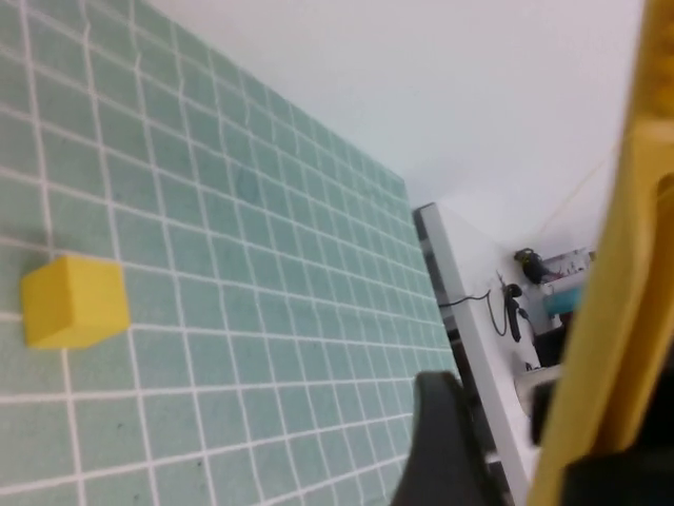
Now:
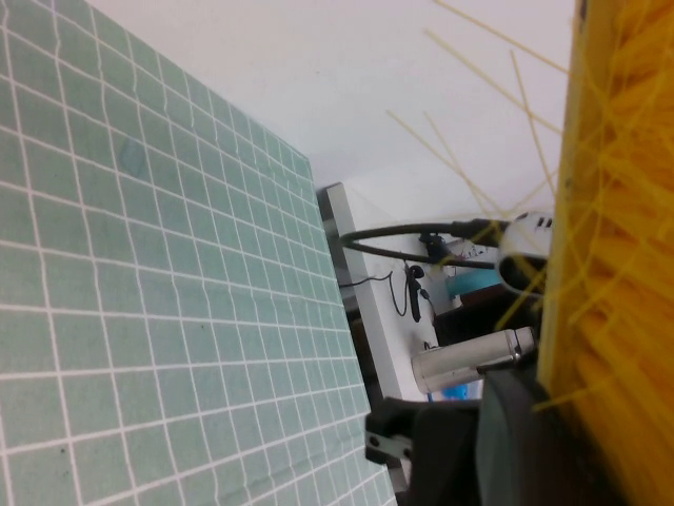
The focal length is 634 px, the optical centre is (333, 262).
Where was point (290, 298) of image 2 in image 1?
[393, 318]
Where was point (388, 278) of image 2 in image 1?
[486, 297]
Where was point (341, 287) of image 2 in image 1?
[441, 306]
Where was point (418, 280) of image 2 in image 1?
[516, 299]
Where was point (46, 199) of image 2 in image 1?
[178, 227]
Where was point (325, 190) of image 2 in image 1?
[419, 210]
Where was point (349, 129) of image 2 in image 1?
[445, 148]
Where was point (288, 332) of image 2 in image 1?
[393, 352]
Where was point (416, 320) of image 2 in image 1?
[516, 340]
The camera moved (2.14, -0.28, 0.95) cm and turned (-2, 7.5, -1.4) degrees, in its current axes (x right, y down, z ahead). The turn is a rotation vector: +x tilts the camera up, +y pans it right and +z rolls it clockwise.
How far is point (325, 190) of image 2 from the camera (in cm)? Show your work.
Match in image 1: (419, 210)
Lens distortion: small
Corrected for the turn = (419, 210) rotated by (2, -7.5, 1.4) degrees = (337, 189)
Disparity in x = 337 − 325 = 12 px
Pixels from centre = 337 − 333 = 4 px
Depth = (focal length × move right − pixels from centre × move ahead) ÷ disparity = (634 × 2.14 − 4 × 0.95) ÷ 12 = (1356.76 − 3.8) ÷ 12 = 1352.96 ÷ 12 = 112.7 cm
